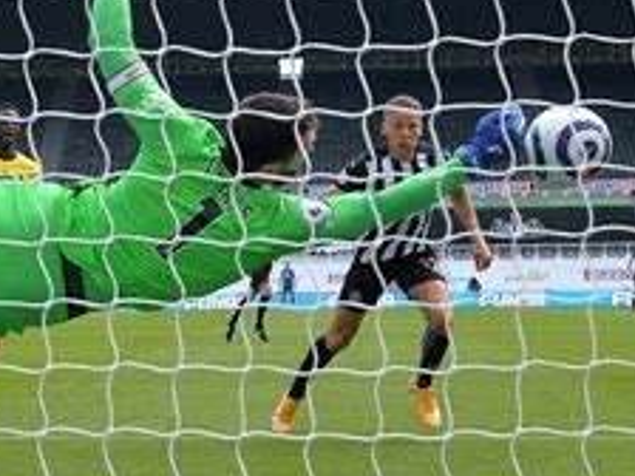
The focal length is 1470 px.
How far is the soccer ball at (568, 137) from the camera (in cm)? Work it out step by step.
Opposite edges: (524, 141), (612, 141)
Actual size ≈ 25.2 cm
Size in pixels = 612 − 524 = 88 px
Distance from the camera = focal length × actual size ÷ size in pixels = 1470 × 25.2 ÷ 88 = 421.0 cm
